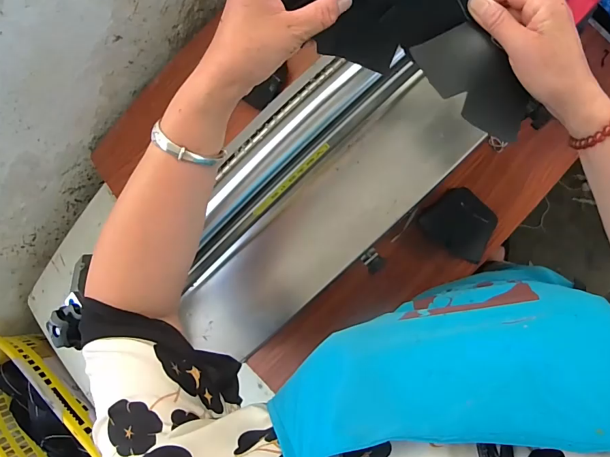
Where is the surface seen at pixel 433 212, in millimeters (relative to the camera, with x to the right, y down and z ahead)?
(182, -21, 579)

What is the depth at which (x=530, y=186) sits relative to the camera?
55.8 cm

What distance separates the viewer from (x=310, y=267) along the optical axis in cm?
57.5

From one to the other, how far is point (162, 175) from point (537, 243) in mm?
1305

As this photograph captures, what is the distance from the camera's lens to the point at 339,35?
0.980 ft

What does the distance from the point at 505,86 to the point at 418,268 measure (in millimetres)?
354

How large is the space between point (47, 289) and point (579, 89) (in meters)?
0.953

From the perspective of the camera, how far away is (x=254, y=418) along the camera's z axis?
259mm

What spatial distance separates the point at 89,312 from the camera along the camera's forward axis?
0.975 ft

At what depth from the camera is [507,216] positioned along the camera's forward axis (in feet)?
1.835

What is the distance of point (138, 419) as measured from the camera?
232 mm

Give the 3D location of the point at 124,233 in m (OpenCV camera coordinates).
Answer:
(-0.126, 0.007, 0.273)

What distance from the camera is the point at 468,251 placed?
54.7 centimetres

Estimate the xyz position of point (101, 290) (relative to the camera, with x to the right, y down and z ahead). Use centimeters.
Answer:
(-15.2, 5.0, 28.4)

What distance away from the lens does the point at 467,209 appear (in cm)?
55.8
